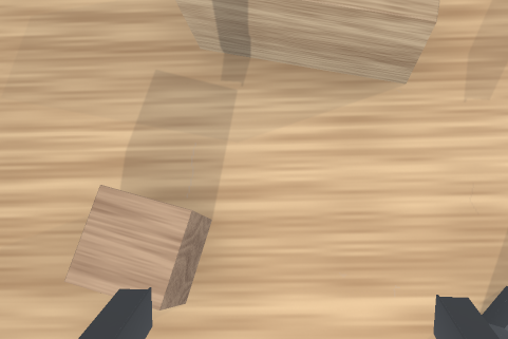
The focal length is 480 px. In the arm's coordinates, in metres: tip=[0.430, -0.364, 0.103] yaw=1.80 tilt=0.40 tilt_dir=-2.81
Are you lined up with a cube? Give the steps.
Cube: at (138, 247)
Spot straight below the gripper: (299, 298)
Gap right in the picture ≈ -0.065 m
Gap up in the picture ≈ 0.020 m
Picture right, in the arm's axes = (cos(yaw), sin(yaw)) = (cos(1.80), sin(1.80)) = (-0.227, 0.974)
Picture up, in the arm's axes = (-sin(yaw), cos(yaw)) = (-0.974, -0.227)
Move = gap right × picture right + gap up × picture up = -0.065 × (-0.227, 0.974) + 0.020 × (-0.974, -0.227) = (-0.005, -0.068) m
Goal = tip + move = (0.430, -0.364) + (-0.005, -0.068) = (0.425, -0.432) m
Length of the move = √((-0.005)² + (-0.068)²) = 0.068 m
Lined up (within 0.02 m)? 0.068 ≥ 0.02, so no
